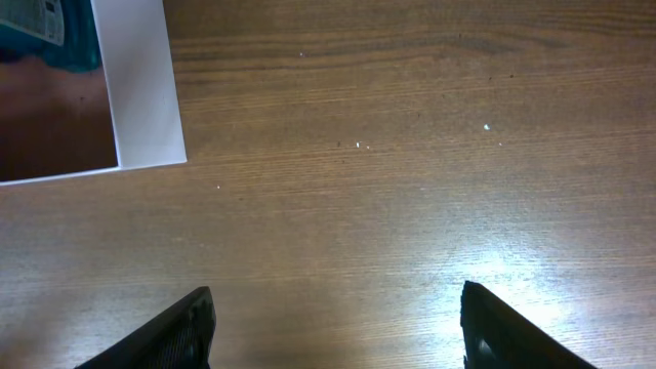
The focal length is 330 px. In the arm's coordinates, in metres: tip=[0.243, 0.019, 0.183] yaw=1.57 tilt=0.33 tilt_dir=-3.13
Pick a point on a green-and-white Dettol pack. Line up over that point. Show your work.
Green-and-white Dettol pack: pixel (46, 26)
Spot straight below the gripper: (326, 202)
Offset right in the picture: about -0.190 m
Offset up in the picture: about 0.127 m
Picture right, in the arm's axes = (cos(yaw), sin(yaw)) = (cos(1.57), sin(1.57)) = (0.001, 1.000)
Picture up, in the arm's axes = (-sin(yaw), cos(yaw)) = (-1.000, 0.001)
Move = offset right * picture right + offset up * picture up = -0.190 * (0.001, 1.000) + 0.127 * (-1.000, 0.001) = (-0.127, -0.190) m
Goal = tip + move = (0.243, 0.019) + (-0.127, -0.190) = (0.116, -0.171) m
Length of the move = sqrt((-0.127)^2 + (-0.190)^2) = 0.229 m
Lined up already (within 0.02 m)? 0.229 >= 0.02, so no
